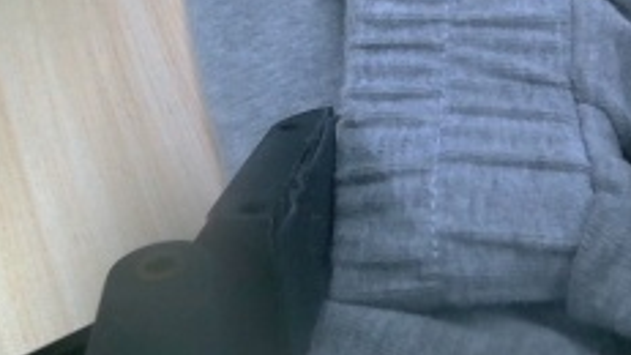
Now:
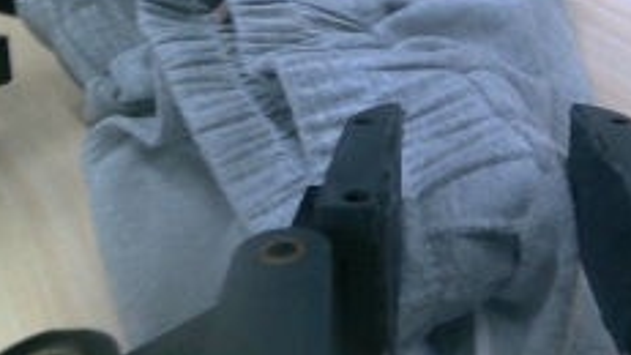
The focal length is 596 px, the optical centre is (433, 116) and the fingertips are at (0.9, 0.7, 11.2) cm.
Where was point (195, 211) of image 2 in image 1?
[328, 31]
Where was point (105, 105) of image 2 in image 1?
out of view
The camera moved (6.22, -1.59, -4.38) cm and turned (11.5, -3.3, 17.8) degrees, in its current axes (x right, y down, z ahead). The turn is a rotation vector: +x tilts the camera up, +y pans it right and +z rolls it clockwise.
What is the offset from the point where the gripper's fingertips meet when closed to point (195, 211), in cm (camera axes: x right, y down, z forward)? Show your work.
Match in image 1: (328, 31)
Lens distortion: small
Corrected for the turn = (328, 31) rotated by (-11.5, 3.3, -17.8) degrees = (361, 180)
Shift in x = 361 - 195 = 166 px
Pixels from centre = 361 - 433 = -72 px
Depth = (focal length * move right - pixels from centre * move ahead) / shift = (596 * 6.22 - (-72) * (-4.38)) / 166 = (3707.12 - 315.36) / 166 = 3391.76 / 166 = 20.4 cm
Right of the camera = (x - centre x) * depth / focal length = (195 - 433) * 20.4 / 596 = -8.1 cm
Down from the camera = (y - centre y) * depth / focal length = (211 - 116) * 20.4 / 596 = 3.3 cm
From the fingertips = (right, down, depth) - fingertips = (-8.1, 3.3, 20.4) - (0.9, 0.7, 11.2) = (-9.0, 2.6, 9.2) cm
Between the fingers? no
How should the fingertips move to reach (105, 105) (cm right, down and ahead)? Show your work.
Match in image 1: out of view, so can't triangulate
Depth ≈ 22.5 cm
Right of the camera = (x - centre x) * depth / focal length = (105 - 433) * 22.5 / 596 = -12.4 cm
Down from the camera = (y - centre y) * depth / focal length = (105 - 116) * 22.5 / 596 = -0.4 cm
From the fingertips = (right, down, depth) - fingertips = (-12.4, -0.4, 22.5) - (0.9, 0.7, 11.2) = (-13.3, -1.1, 11.3) cm
Between the fingers? no
